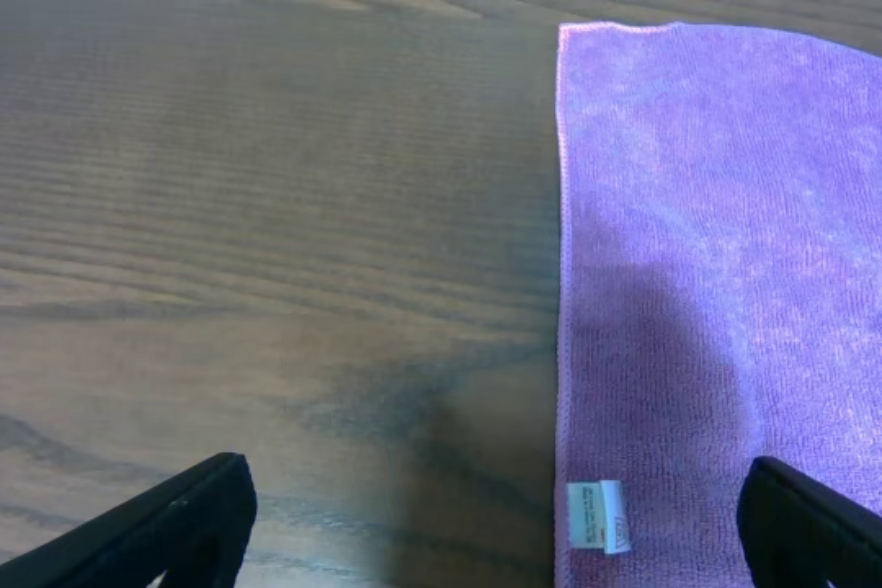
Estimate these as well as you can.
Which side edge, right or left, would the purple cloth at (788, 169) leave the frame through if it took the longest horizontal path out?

left

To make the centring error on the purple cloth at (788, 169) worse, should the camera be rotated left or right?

left

